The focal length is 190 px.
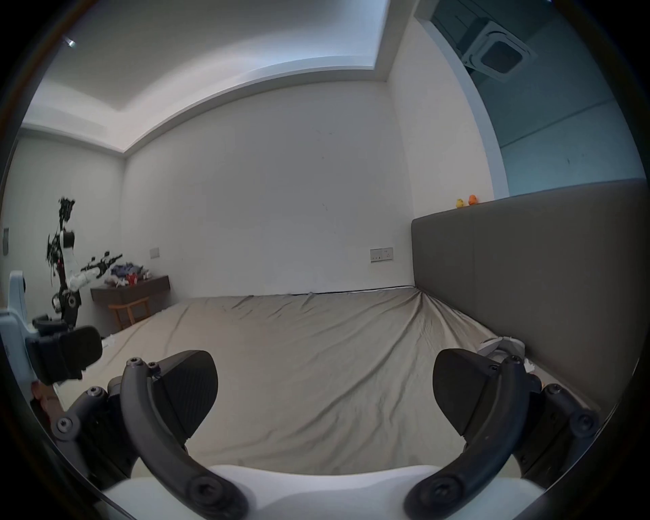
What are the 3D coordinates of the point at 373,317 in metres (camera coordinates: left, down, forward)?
(-0.239, 0.278, 0.900)

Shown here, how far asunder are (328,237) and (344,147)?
715mm

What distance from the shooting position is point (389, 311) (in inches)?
36.78

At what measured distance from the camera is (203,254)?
4.726 feet

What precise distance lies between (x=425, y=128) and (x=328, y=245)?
1.05m

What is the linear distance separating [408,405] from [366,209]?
1.24 metres

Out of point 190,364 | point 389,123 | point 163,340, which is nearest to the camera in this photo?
point 190,364

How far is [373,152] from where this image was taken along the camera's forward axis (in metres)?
1.30

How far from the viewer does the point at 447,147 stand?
0.74 metres

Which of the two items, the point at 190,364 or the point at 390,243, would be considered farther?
the point at 390,243

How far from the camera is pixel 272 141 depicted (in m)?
1.31

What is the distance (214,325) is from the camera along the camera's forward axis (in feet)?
2.97

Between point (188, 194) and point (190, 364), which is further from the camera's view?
point (188, 194)

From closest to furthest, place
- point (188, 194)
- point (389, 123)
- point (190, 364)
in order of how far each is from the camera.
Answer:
point (190, 364)
point (389, 123)
point (188, 194)

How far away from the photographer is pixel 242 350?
0.68 m

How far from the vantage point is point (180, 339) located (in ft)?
2.38

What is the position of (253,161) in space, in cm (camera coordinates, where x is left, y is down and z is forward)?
(56.8, -78.7, 133.6)

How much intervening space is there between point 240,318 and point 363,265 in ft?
2.98

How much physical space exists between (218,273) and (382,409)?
152.2cm

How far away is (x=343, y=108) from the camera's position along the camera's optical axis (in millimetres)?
1261

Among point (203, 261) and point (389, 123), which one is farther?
point (203, 261)

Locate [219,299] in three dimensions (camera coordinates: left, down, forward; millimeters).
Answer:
(867, 319, 1415)

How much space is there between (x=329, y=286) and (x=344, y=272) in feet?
0.52
